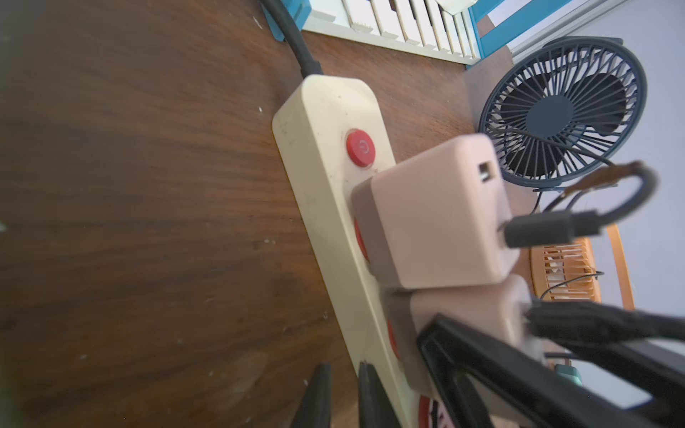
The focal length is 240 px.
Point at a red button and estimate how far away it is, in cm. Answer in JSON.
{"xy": [360, 148], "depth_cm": 11.1}
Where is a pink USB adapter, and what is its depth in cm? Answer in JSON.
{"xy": [437, 210], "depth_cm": 8.6}
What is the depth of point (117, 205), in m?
0.08
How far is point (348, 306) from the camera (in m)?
0.12
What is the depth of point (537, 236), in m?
0.08
